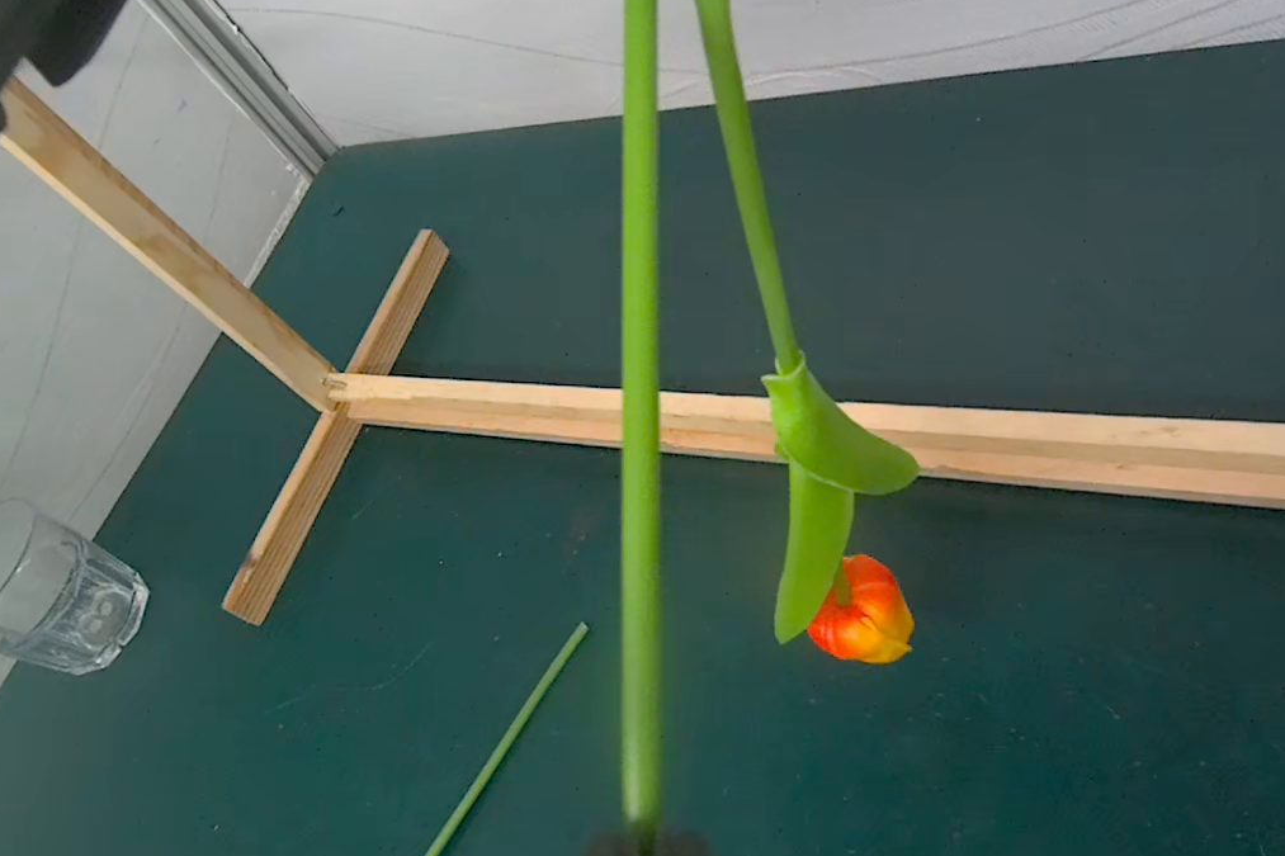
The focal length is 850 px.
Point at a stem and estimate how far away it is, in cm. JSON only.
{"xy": [486, 774], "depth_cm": 39.6}
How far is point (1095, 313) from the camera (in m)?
0.397
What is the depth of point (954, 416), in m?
0.353
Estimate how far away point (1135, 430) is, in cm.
32.0
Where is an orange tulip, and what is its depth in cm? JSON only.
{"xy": [867, 622], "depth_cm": 33.7}
